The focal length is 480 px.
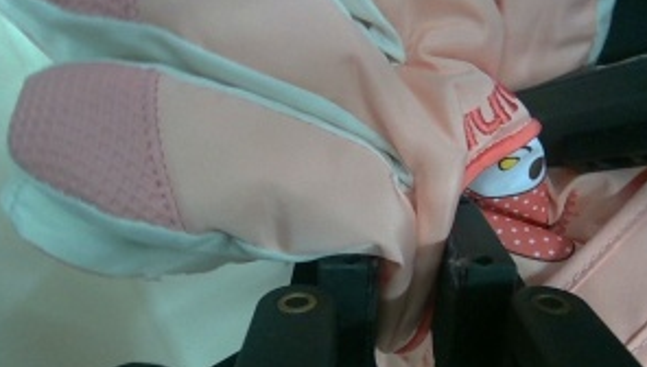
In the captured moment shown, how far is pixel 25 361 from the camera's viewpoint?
18.5 centimetres

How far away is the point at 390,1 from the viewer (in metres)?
0.070

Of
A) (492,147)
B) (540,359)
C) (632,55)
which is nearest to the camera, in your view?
(540,359)

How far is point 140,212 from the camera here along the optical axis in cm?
6.7

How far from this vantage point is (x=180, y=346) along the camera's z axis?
19.2cm

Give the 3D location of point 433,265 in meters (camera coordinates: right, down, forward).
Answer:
(0.019, 0.014, 0.079)

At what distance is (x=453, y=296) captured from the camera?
7.0 centimetres

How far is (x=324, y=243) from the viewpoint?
73 millimetres

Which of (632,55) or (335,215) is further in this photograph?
(632,55)

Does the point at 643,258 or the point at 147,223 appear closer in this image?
the point at 147,223

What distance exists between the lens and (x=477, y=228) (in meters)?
0.079

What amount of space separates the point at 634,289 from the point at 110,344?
0.598ft

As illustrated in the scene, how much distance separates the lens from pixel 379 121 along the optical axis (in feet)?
0.233

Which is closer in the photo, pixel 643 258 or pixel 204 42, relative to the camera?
pixel 204 42

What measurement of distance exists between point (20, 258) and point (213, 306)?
0.077m

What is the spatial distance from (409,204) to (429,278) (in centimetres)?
1.5

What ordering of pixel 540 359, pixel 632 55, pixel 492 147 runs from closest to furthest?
pixel 540 359 → pixel 492 147 → pixel 632 55

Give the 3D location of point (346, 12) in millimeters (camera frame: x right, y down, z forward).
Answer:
(3, -24, 69)

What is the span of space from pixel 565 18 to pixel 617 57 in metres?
0.027

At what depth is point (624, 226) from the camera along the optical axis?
9.3 cm

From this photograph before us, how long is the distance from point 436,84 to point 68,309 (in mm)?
180

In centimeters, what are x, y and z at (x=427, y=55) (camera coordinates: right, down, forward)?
(1.6, -1.9, 7.2)

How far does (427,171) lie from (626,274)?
0.048 metres
